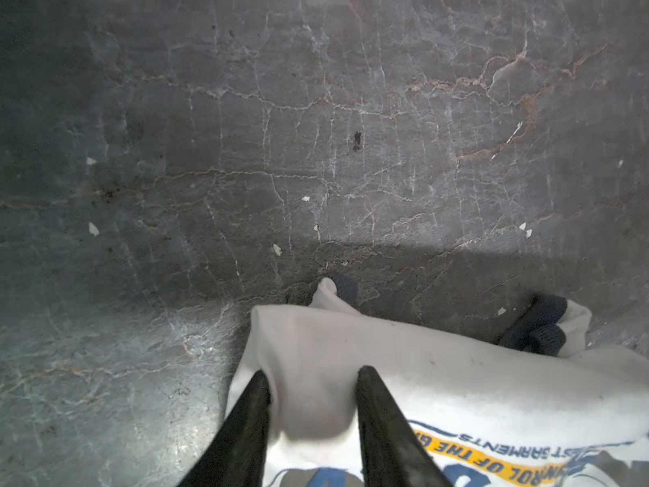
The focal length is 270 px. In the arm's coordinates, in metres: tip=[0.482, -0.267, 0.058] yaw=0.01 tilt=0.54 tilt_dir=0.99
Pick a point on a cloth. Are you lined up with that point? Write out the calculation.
Cloth: pixel (516, 418)
Going straight down, the gripper lands at: (312, 392)
Gap right in the picture: about 0.087 m
Gap up in the picture: about -0.023 m
Picture right, in the arm's axes = (cos(yaw), sin(yaw)) = (cos(0.01), sin(0.01)) = (1.000, 0.010)
Picture up, in the arm's axes = (-sin(yaw), cos(yaw)) = (-0.010, 1.000)
Move = gap right * picture right + gap up * picture up = 0.087 * (1.000, 0.010) + (-0.023) * (-0.010, 1.000) = (0.087, -0.022) m
Target = tip + move = (0.482, -0.267) + (0.087, -0.022) = (0.569, -0.289) m
Distance to move = sqrt(0.087^2 + (-0.022)^2) = 0.090 m
Lined up (within 0.02 m)? 0.090 >= 0.02, so no
